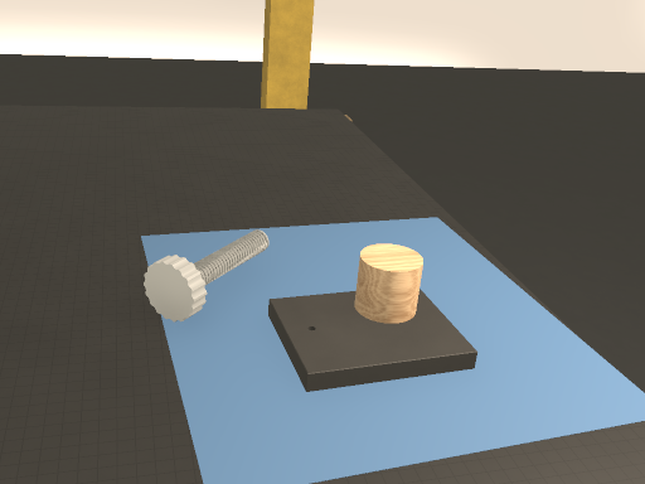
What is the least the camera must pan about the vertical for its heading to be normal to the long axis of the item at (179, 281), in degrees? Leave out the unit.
60
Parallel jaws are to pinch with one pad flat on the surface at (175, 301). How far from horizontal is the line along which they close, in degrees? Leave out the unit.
0
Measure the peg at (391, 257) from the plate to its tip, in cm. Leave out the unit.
4
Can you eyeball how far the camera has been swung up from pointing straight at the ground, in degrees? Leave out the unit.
65
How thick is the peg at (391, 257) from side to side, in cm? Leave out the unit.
5
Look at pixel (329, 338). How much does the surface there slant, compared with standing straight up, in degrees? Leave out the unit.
90
